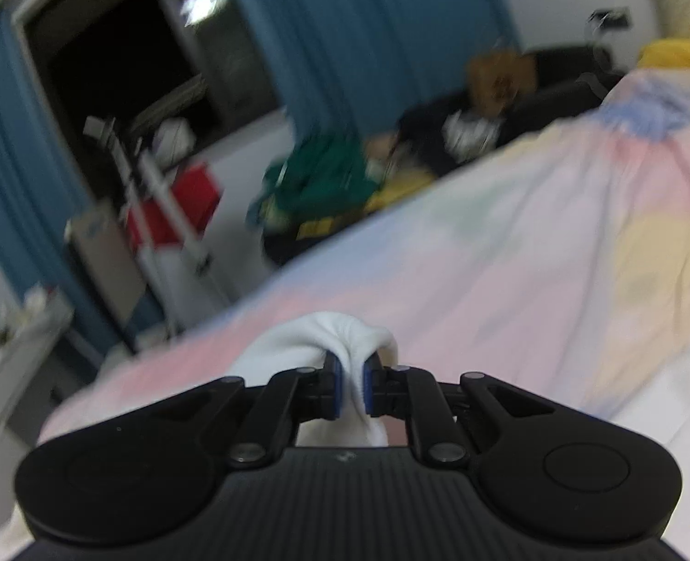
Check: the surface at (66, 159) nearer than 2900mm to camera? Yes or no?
Yes
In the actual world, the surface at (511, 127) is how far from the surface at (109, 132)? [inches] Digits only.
51.3
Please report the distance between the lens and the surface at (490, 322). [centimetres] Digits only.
31.1
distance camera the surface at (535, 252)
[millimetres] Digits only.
356
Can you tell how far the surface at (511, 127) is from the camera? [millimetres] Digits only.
917
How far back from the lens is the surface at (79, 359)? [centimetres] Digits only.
162.8
